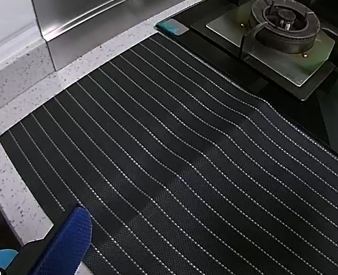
Looking at the point at (223, 17) and the black striped mat at (188, 183), the one further back is the point at (223, 17).
The depth of the point at (222, 73) is 448 mm.
Between the point at (0, 18) and the point at (201, 62), the one lying at greater depth is the point at (201, 62).
In camera coordinates, the point at (155, 64) has a depth of 461 mm.
In this image, the depth of the point at (38, 56) is roughly 415 mm.
